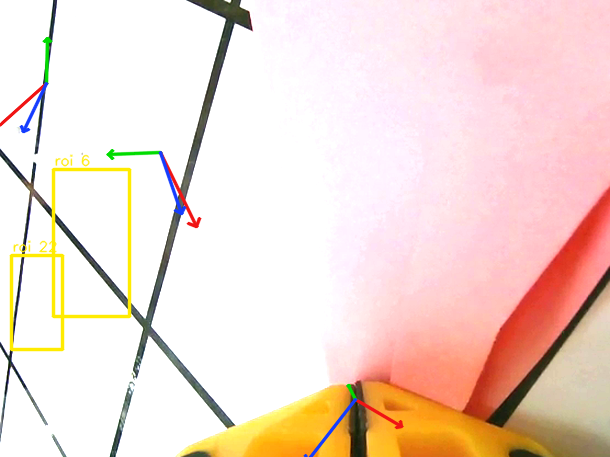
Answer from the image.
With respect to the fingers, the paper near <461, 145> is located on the right.
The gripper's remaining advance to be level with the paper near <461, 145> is 0.8 cm.
